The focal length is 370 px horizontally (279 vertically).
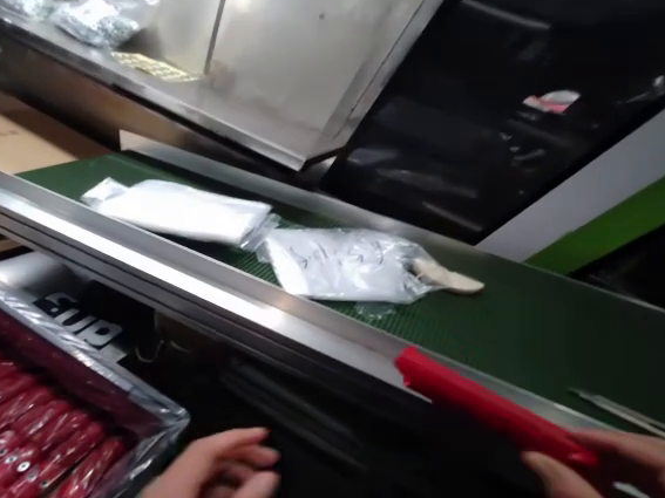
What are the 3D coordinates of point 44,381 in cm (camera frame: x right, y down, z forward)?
(-40.4, 24.9, 43.5)

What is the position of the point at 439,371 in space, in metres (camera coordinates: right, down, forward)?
(0.064, 0.102, 0.245)

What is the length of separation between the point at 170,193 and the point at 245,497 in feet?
1.662

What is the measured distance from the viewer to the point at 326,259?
1.731 ft

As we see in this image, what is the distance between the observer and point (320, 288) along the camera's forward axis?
470 millimetres

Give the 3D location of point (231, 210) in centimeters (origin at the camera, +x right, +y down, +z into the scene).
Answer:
(-15.2, -7.6, 54.6)

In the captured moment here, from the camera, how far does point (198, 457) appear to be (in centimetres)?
19.5

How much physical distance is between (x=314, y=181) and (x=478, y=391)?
1.930 ft

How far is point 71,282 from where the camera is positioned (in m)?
0.598

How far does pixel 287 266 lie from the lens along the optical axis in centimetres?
49.1

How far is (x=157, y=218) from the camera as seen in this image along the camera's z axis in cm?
47.6

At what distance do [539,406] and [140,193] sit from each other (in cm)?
57.2

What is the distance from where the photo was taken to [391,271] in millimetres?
532

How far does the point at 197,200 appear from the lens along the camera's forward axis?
21.52 inches

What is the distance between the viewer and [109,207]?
1.520 feet
